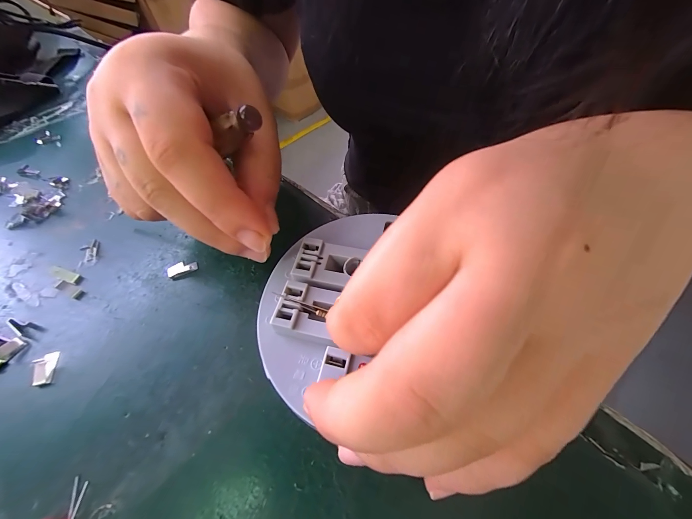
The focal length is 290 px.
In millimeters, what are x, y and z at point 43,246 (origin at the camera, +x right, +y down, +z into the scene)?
(-180, -8, 174)

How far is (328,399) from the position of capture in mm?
72

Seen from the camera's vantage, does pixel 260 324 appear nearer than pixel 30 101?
Yes

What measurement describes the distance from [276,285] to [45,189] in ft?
0.630

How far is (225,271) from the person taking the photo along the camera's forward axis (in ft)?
0.521

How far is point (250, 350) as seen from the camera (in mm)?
133

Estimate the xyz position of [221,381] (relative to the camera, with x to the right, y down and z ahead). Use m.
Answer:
(-0.053, 0.053, 0.126)

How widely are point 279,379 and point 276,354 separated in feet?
0.033

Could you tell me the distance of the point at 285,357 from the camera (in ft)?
0.385

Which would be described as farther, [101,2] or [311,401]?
[101,2]

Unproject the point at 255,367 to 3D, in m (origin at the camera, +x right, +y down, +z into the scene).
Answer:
(-0.040, 0.047, 0.128)

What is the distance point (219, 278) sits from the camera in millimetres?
157

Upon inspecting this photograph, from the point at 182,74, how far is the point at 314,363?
4.68 inches

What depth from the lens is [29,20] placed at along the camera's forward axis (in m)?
0.301

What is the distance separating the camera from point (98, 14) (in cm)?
99.0

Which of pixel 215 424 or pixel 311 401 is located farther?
pixel 215 424

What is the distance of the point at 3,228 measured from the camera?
0.598 ft

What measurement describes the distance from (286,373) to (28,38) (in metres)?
0.465

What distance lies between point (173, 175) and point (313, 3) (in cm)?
12.1

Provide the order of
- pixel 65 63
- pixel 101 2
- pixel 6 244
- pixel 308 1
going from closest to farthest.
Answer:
1. pixel 308 1
2. pixel 6 244
3. pixel 65 63
4. pixel 101 2

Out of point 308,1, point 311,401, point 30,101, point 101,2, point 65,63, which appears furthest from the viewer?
point 101,2

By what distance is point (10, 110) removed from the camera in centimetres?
25.9

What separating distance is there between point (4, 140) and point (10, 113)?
0.040m
